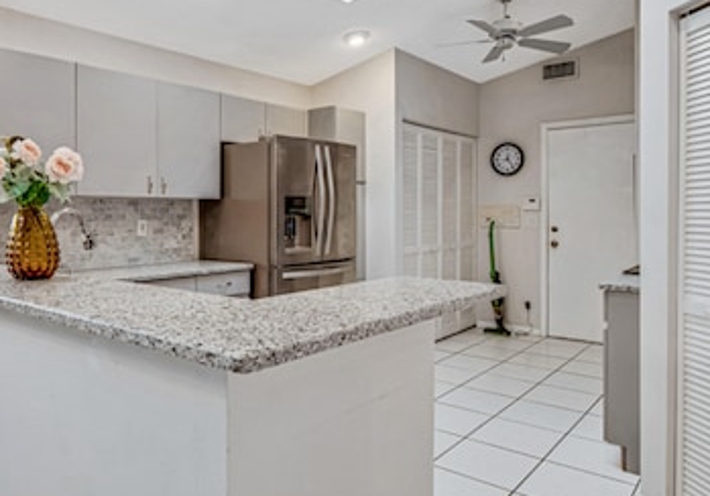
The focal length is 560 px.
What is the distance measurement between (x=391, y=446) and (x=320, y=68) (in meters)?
3.79

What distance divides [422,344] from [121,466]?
0.85m

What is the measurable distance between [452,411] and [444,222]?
7.44 feet

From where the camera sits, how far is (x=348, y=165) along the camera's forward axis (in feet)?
14.3

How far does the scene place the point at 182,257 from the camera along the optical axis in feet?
13.2

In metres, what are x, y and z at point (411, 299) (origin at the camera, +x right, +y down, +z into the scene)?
(0.13, 0.13, 1.45)

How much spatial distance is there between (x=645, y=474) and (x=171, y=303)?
2159 millimetres

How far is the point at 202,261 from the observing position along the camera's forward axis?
4.03 m

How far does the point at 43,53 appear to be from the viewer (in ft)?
10.0

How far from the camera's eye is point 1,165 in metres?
1.75

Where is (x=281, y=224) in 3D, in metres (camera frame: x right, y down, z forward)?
(-0.51, -0.16, 3.71)

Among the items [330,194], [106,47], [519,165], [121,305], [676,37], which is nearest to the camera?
[121,305]

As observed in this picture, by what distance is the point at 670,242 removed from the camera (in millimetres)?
2351

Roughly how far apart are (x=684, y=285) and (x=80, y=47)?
11.1ft

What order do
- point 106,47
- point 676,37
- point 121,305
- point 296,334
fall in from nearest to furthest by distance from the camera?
point 296,334 → point 121,305 → point 676,37 → point 106,47

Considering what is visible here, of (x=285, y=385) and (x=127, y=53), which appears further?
(x=127, y=53)

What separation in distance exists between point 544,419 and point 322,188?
2.03 meters

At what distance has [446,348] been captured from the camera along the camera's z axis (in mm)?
5334

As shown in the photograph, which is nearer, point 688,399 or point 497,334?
point 688,399

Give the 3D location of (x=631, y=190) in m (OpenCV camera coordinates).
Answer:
(2.41, -0.54, 5.39)

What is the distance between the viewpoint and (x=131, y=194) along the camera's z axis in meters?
3.26

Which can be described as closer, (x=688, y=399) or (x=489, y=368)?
(x=688, y=399)

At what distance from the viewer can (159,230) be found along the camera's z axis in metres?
3.84
